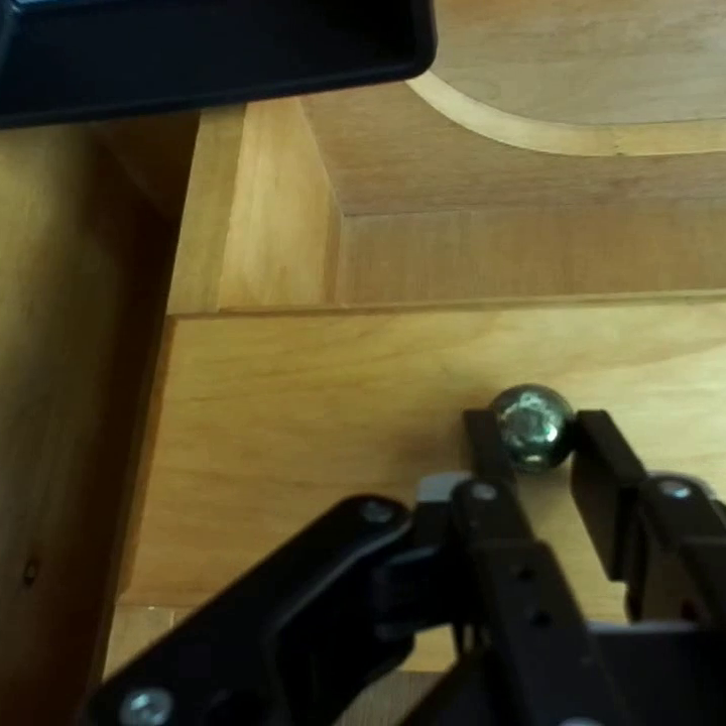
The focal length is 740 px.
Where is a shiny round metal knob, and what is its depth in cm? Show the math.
Pixel: (533, 425)
Opposite edges: (523, 385), (553, 467)
Apparent size = √((553 − 523)² + (467 − 385)²) = 87 px
Actual size ≈ 2.0 cm
Distance from the camera = focal length × actual size ÷ apparent size = 740 × 2.0 ÷ 87 = 17.0 cm
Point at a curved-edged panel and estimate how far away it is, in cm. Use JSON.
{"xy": [718, 71], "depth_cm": 32.4}
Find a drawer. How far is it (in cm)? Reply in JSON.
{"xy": [323, 403], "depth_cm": 19.6}
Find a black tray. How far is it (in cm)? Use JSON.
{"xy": [202, 86], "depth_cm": 25.1}
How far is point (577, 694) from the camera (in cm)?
7.4
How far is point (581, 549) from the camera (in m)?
0.17
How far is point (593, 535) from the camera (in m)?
0.15
